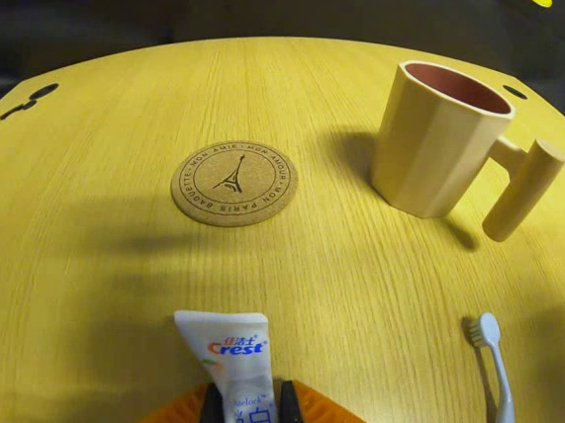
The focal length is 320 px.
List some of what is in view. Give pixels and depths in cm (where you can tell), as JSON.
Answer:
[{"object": "beige cup", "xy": [432, 146], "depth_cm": 17.0}, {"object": "wooden desktop", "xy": [35, 270], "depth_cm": 16.3}, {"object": "round cork coaster", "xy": [234, 181], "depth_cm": 22.3}, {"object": "white toothpaste tube", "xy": [237, 353], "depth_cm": 11.8}, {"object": "white toothbrush", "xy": [505, 411]}]

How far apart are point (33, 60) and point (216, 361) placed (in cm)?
66.6

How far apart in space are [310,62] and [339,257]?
1.154 feet

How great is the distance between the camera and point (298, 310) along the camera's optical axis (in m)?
0.161

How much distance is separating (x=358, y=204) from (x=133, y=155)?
0.187 metres

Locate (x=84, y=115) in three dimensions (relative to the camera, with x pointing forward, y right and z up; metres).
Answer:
(0.302, -0.222, 0.138)

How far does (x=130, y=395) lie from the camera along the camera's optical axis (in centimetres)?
11.9

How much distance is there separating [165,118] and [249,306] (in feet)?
0.755

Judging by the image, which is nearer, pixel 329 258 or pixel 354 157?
pixel 329 258

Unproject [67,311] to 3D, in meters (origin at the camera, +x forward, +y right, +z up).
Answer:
(0.147, -0.127, -0.063)

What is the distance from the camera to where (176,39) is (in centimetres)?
47.2

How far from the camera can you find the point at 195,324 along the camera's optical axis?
12.2cm

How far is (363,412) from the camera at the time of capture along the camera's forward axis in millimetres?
123

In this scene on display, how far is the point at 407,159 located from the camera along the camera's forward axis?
18.9 cm

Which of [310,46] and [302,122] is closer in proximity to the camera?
[302,122]

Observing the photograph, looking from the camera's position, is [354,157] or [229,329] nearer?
[229,329]

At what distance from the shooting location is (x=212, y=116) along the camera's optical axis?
29.0 cm

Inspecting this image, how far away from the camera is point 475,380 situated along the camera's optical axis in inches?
5.24
